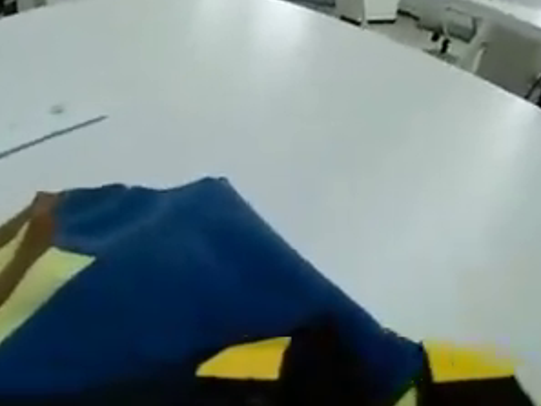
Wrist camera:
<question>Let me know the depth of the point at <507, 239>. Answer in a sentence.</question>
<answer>The point at <507, 239> lies at roughly 208 mm from the camera.</answer>
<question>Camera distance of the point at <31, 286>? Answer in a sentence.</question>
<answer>From where the picture was taken, the point at <31, 286> is about 159 mm away.</answer>
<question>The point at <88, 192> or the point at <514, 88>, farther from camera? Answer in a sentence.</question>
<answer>Of the point at <88, 192> and the point at <514, 88>, the more distant from the viewpoint is the point at <514, 88>.</answer>
